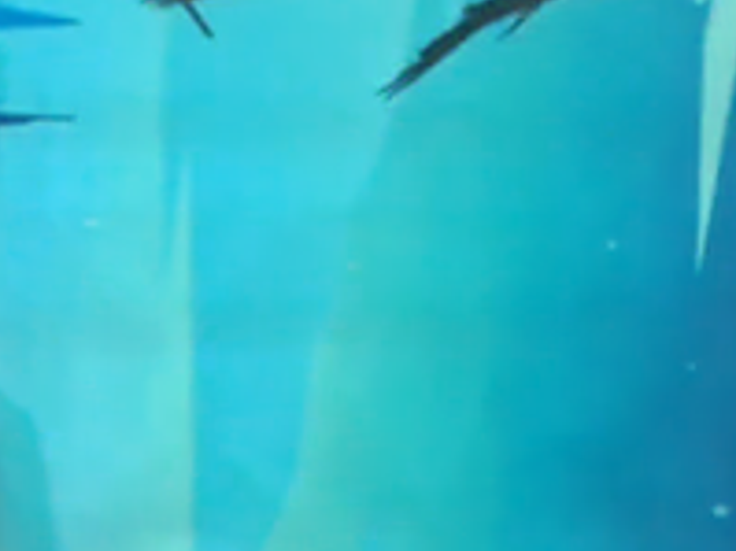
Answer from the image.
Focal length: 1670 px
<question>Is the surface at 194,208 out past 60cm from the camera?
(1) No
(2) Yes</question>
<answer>1</answer>
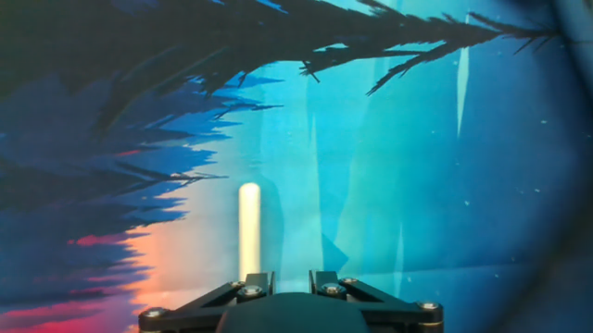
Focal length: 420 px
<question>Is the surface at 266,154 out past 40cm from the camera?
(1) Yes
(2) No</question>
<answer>2</answer>
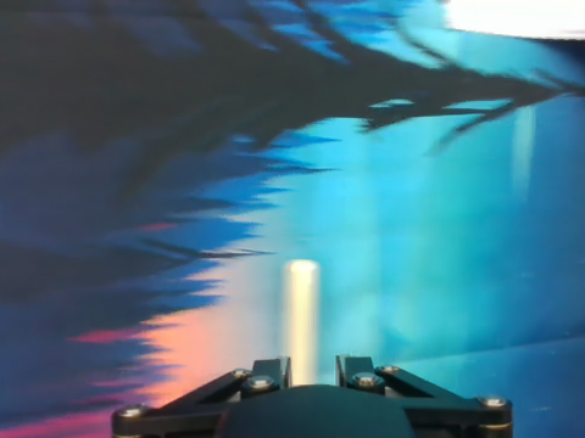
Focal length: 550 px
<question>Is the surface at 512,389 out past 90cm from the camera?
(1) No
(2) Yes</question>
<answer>1</answer>
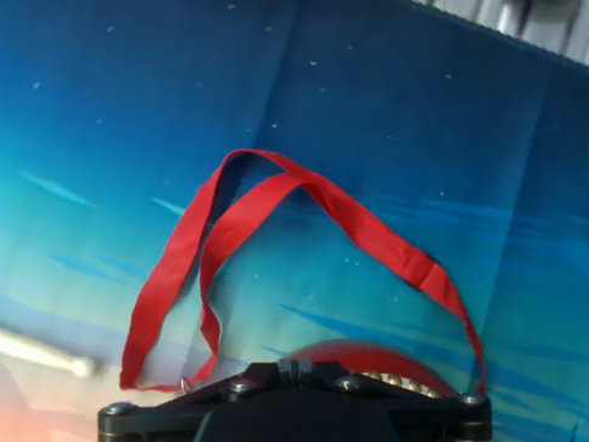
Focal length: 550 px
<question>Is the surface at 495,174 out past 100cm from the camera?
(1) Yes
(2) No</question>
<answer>2</answer>
